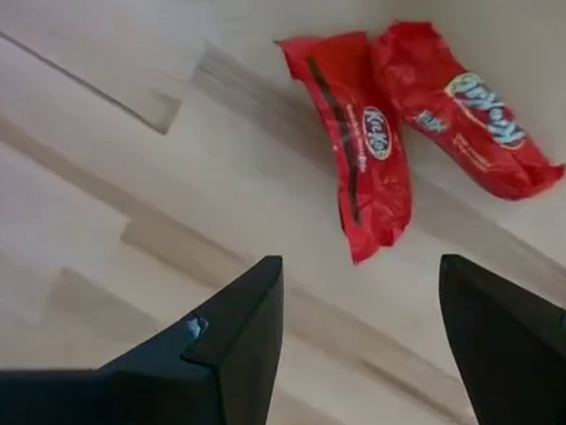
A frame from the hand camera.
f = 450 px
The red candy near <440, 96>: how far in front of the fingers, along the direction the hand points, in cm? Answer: 5.6
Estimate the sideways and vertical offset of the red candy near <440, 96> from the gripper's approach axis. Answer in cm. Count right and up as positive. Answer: (2.6, 3.7)
